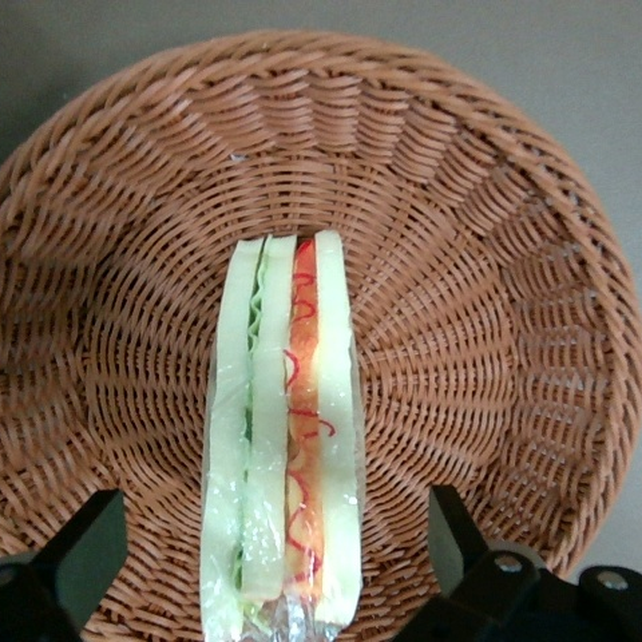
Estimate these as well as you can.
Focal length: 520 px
Query: State the gripper-frame displacement from the fingertips to the sandwich at (281, 435). Measure in m. Count right and down and forward as positive.
Result: (-0.010, -0.013, 0.016)
Query: To line the hand up with the reddish-brown woven basket at (504, 268), how far left or right, and how far up or down in m? Positive means right and down.
Result: (0.088, -0.066)
Query: The reddish-brown woven basket at (504, 268): how far in front of the fingers, along the direction the hand points in m?
Result: 0.097
